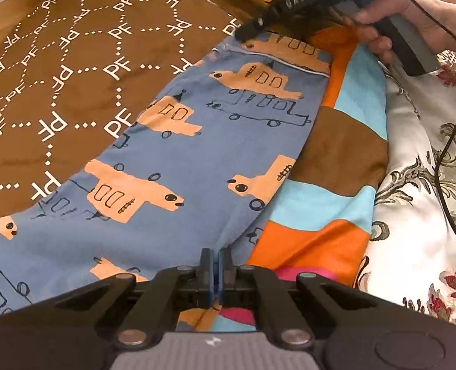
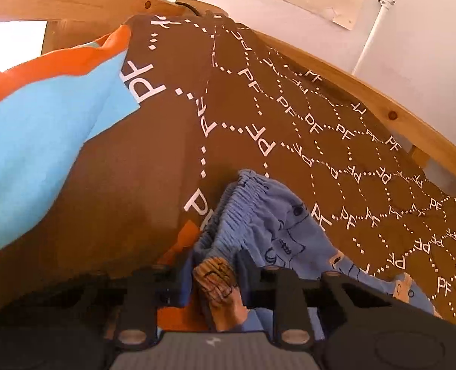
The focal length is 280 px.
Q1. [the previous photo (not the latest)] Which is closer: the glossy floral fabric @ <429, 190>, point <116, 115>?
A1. The glossy floral fabric @ <429, 190> is nearer.

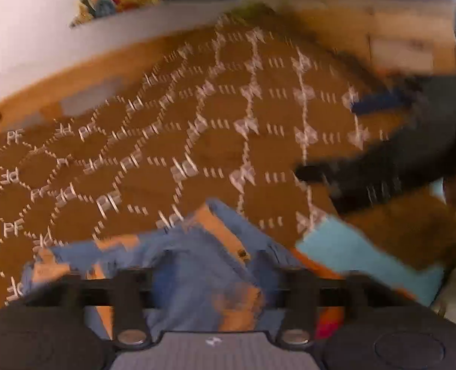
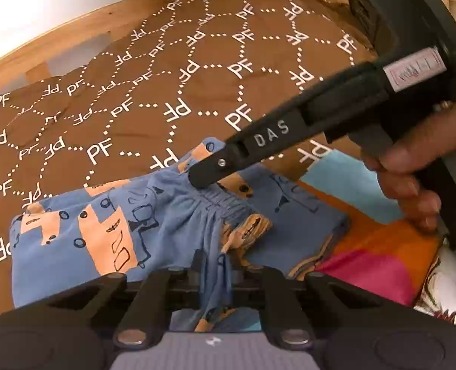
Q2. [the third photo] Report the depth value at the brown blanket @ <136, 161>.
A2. Around 0.342 meters.

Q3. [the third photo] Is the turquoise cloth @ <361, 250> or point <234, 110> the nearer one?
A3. The turquoise cloth @ <361, 250>, by the look of it.

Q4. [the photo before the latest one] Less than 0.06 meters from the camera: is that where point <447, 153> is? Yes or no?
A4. no

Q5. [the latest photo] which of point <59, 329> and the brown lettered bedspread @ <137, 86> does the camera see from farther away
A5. The brown lettered bedspread @ <137, 86> is more distant.

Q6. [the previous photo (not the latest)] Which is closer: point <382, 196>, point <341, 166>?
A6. It's point <382, 196>.

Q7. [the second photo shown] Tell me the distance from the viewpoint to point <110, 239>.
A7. It's about 0.121 meters away.

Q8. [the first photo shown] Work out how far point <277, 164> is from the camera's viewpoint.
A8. Close to 0.211 meters.

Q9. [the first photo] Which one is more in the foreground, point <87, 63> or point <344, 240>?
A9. Closer: point <344, 240>

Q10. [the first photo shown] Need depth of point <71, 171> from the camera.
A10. Point <71, 171> sits about 0.226 meters away.

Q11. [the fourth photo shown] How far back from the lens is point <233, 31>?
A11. I'd say 0.364 meters.

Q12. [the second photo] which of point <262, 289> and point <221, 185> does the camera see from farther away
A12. Point <221, 185> is more distant.

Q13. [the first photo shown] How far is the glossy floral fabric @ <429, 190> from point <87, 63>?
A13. About 0.367 meters, straight-line.

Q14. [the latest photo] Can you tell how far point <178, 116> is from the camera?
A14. 0.310 meters from the camera.

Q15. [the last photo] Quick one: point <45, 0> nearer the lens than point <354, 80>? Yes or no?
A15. no

